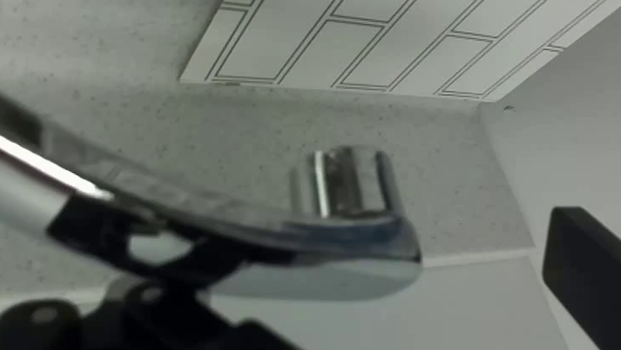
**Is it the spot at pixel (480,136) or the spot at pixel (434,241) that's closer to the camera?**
the spot at pixel (434,241)

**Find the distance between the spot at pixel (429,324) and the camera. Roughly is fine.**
approximately 33 cm

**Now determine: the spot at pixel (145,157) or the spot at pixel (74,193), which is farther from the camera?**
the spot at pixel (145,157)

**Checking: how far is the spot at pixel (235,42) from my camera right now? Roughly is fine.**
approximately 27 cm

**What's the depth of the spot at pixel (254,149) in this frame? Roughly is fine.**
approximately 30 cm

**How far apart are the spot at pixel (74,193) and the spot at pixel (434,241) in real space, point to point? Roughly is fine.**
approximately 27 cm

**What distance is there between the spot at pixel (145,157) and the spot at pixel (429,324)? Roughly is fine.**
approximately 17 cm

